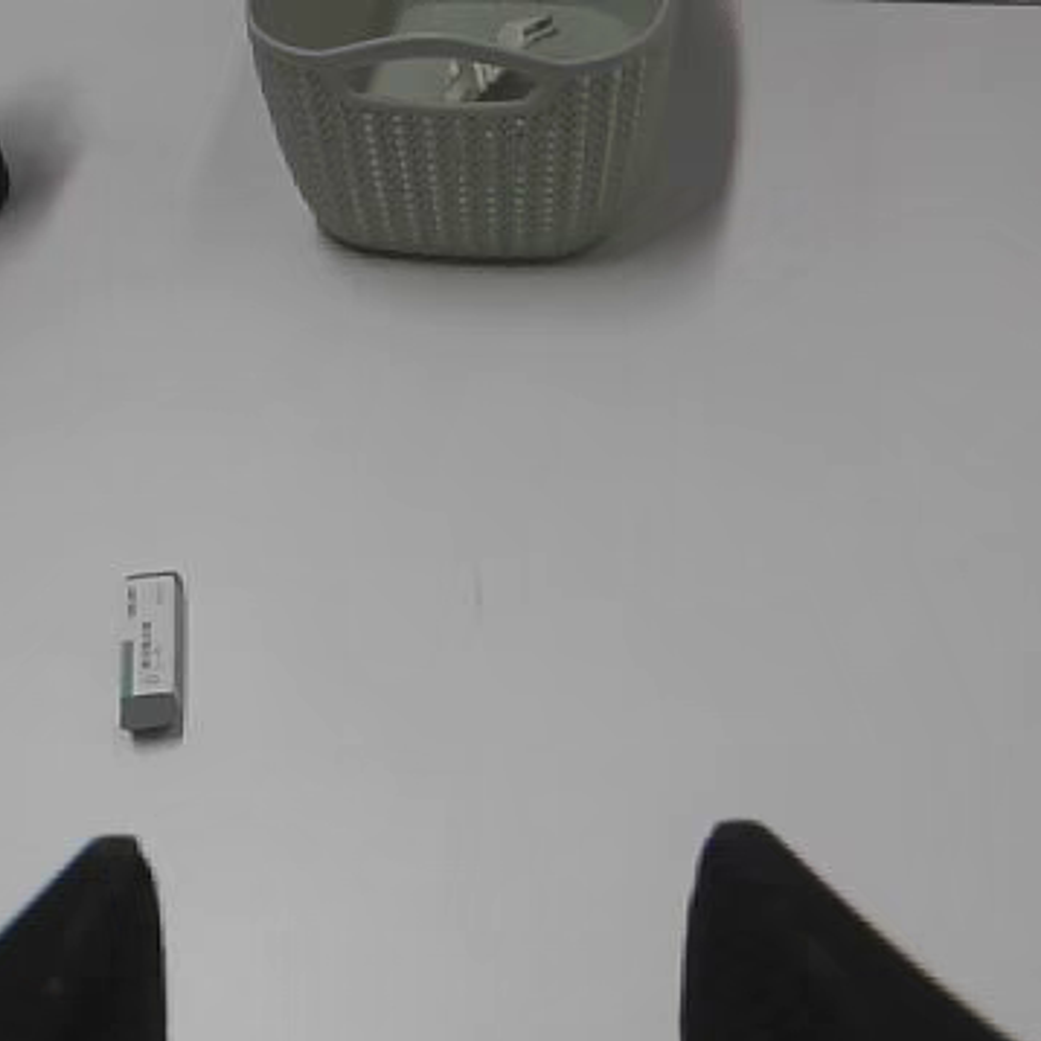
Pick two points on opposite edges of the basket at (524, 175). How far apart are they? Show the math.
Actual span ~ 13.1 cm
Opposite edges: (277, 130), (655, 130)
Span in the image = 655 - 277 = 378 px
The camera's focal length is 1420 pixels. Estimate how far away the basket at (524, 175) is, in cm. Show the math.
Depth = focal length * actual span / span in the image = 1420 * 13.1 / 378 = 49.2 cm
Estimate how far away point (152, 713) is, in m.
0.409
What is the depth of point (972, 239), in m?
0.525
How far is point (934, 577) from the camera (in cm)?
43.4
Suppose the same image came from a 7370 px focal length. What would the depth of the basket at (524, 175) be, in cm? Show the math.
Depth = focal length * actual span / span in the image = 7370 * 13.1 / 378 = 255.4 cm
